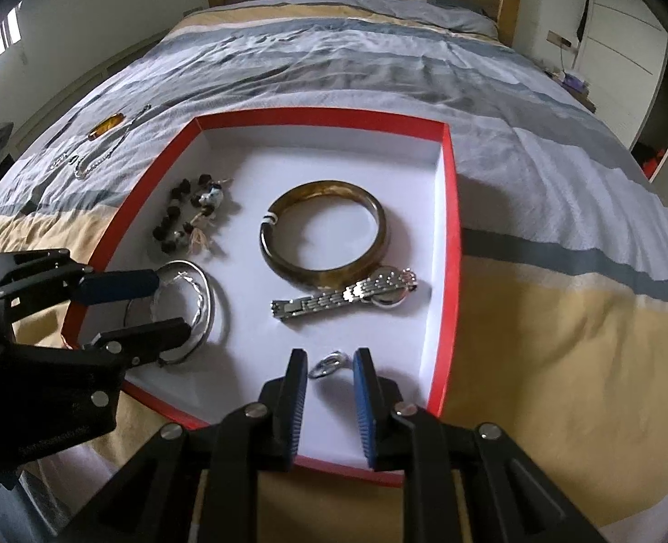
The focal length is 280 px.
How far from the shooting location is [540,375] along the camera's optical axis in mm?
112

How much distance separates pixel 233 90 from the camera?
0.975 feet

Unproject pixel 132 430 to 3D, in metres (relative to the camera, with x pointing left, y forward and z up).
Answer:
(0.105, 0.100, -0.081)

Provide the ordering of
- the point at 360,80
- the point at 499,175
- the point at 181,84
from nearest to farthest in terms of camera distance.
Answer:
the point at 499,175 → the point at 360,80 → the point at 181,84

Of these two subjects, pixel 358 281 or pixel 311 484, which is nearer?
pixel 311 484

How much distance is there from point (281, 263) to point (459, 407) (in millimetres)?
116

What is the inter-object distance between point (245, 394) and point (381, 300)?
0.082m

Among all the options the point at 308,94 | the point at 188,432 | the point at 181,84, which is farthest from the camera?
the point at 181,84

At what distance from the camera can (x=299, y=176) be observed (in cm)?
19.2

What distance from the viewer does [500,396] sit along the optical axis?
4.34 inches

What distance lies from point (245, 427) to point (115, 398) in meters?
0.062

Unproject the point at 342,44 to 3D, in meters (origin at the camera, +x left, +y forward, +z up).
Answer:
(-0.021, 0.456, 0.490)

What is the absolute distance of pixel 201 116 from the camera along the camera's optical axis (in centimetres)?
19.3

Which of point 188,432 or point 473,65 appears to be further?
point 473,65

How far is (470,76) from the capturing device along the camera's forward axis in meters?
0.340

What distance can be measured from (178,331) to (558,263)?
9.17 inches

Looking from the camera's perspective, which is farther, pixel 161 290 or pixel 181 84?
pixel 181 84

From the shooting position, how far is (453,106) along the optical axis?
25.3 cm

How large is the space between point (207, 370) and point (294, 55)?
20.57 inches

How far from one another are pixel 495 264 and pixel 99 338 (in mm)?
209

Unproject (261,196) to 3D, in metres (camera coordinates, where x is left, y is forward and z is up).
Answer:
(0.050, 0.185, 0.052)

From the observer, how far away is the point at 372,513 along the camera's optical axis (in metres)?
0.083

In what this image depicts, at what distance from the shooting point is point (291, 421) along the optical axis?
7.2cm
